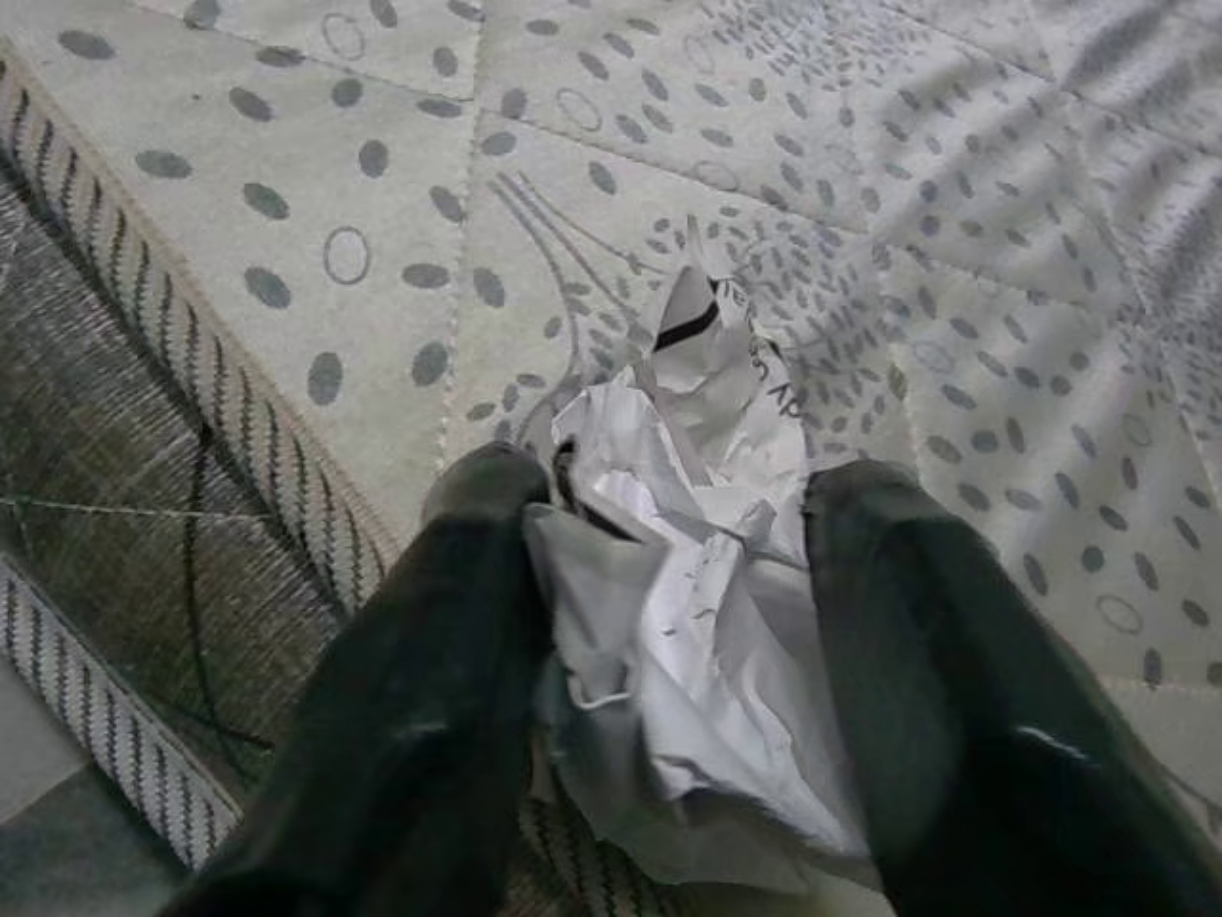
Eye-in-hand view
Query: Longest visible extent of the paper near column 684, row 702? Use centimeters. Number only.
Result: 7.1
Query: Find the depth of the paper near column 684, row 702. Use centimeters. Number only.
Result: 7.4
